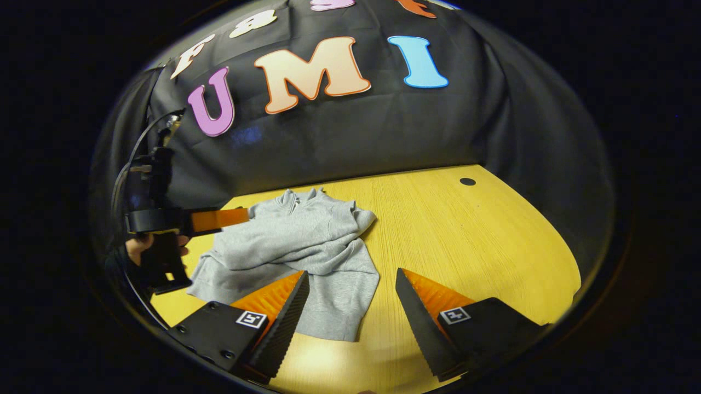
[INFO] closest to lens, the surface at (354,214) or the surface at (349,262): surface at (349,262)
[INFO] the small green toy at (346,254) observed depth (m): Not in this picture
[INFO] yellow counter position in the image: (438,230)
